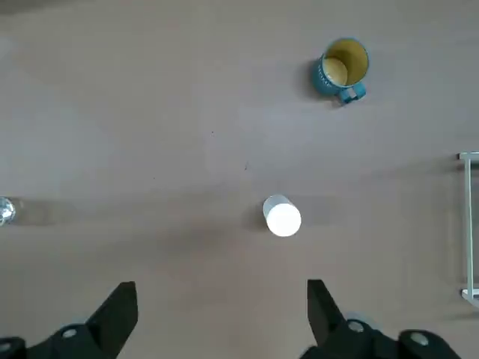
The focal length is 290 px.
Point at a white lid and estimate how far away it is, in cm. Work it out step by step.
Pixel: (283, 221)
Edge pixels: (266, 220), (301, 220)
Apparent size = 301 - 266 = 35 px
Real size ≈ 5.7 cm
Distance = focal length · real size / apparent size = 290 · 5.7 / 35 = 47.2 cm
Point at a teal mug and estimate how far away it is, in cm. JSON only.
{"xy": [340, 70], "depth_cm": 57.0}
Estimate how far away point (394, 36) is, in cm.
56.8
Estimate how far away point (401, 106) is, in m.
0.581
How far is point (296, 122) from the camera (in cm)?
58.8
